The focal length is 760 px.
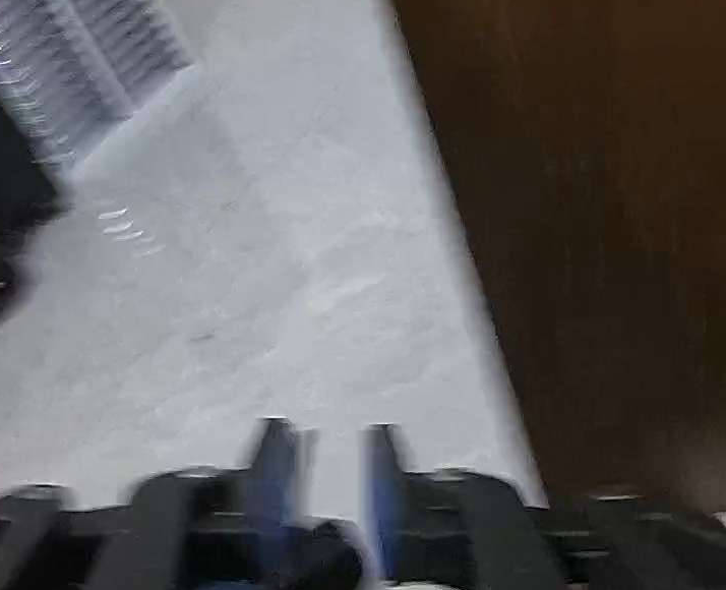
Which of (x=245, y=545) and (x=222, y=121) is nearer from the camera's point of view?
(x=245, y=545)

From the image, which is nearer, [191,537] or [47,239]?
[191,537]

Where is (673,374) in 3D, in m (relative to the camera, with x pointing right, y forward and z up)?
(0.115, 0.264, -0.030)

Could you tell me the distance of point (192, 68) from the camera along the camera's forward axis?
206.2cm

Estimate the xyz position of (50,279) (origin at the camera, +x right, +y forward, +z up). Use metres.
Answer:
(-0.686, 1.575, 0.031)

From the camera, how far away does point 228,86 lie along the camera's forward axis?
1902 mm

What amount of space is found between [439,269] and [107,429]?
59.2cm

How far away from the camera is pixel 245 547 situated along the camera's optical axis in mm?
90

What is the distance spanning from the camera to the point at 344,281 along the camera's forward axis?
47.75 inches

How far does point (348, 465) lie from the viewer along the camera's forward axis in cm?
96.0

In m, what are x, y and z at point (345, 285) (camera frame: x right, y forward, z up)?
(-0.028, 1.208, 0.015)

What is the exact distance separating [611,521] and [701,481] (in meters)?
0.262

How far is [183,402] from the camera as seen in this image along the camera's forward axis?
1.159m

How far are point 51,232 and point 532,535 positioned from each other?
1.821 m

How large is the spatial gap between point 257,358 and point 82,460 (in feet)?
1.102

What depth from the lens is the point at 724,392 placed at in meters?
0.265

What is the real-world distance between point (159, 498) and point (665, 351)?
214mm

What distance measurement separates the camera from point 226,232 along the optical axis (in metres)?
1.445

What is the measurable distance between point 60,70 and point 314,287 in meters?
1.044

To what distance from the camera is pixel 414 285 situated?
1151mm
